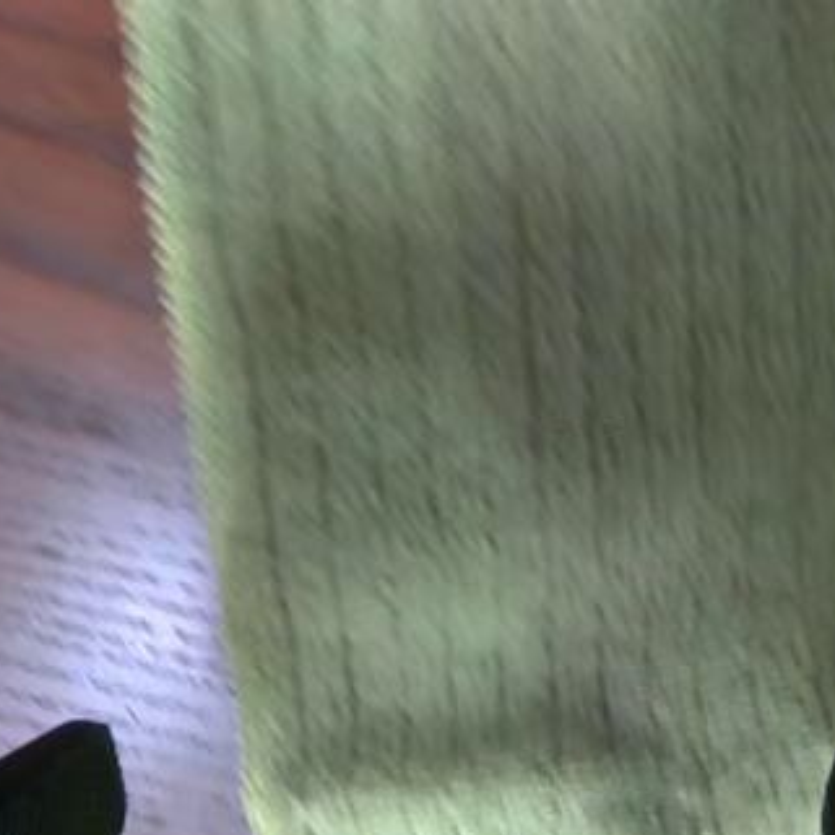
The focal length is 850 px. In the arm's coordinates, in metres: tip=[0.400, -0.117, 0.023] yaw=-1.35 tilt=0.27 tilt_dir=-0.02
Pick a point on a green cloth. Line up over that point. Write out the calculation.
Green cloth: pixel (732, 323)
Going straight down, the gripper lands at: (443, 653)
Offset right in the picture ≈ 0.040 m
Offset up in the picture ≈ 0.049 m
Picture right, in the arm's axes = (cos(yaw), sin(yaw)) = (cos(-1.35), sin(-1.35)) = (0.219, -0.976)
Picture up, in the arm's axes = (-sin(yaw), cos(yaw)) = (0.976, 0.219)
Move = offset right * picture right + offset up * picture up = 0.040 * (0.219, -0.976) + 0.049 * (0.976, 0.219) = (0.057, -0.028) m
Goal = tip + move = (0.400, -0.117) + (0.057, -0.028) = (0.457, -0.145) m
Distance to move = sqrt(0.057^2 + (-0.028)^2) = 0.064 m
Already lined up (within 0.02 m)? 0.064 >= 0.02, so no
